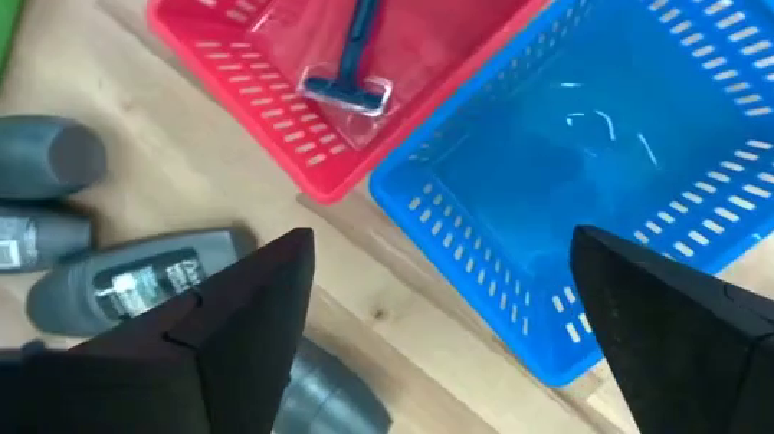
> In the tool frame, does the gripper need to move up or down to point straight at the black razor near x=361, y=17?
Move the gripper up.
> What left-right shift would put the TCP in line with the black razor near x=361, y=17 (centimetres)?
About 3.4 centimetres left, I think.
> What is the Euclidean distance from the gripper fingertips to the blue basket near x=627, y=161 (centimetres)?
14.9 centimetres away.
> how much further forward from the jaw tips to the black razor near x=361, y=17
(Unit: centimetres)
13.3 centimetres in the pointing direction.
